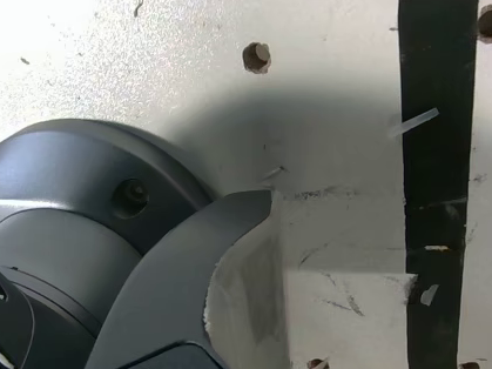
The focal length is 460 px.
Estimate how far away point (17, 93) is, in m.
0.16
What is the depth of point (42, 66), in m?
0.15
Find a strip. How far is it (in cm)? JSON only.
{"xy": [436, 20], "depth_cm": 12.3}
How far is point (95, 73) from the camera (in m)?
0.15
